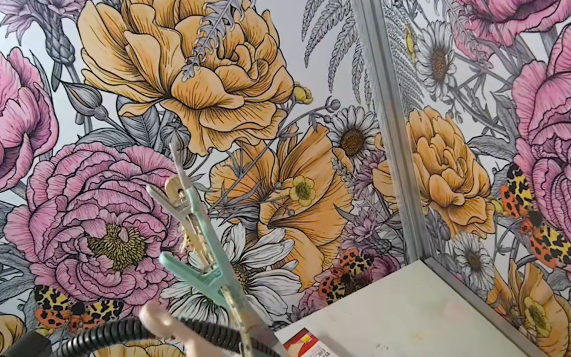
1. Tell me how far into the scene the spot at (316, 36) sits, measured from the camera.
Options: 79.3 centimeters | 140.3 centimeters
79.3 centimeters
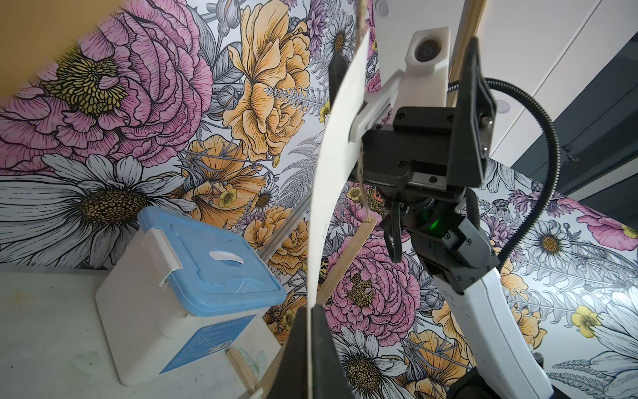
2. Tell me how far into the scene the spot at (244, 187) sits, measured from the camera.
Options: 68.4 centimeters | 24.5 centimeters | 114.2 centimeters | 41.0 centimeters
68.4 centimeters
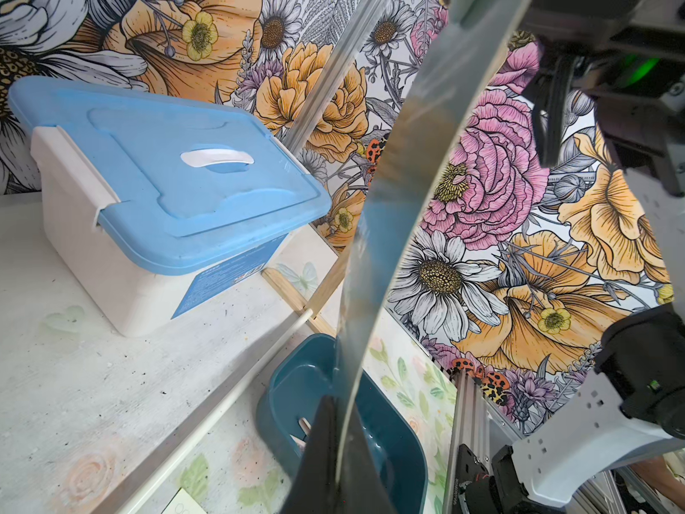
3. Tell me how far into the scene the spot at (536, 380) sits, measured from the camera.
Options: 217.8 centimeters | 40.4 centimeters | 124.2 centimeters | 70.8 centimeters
70.8 centimeters
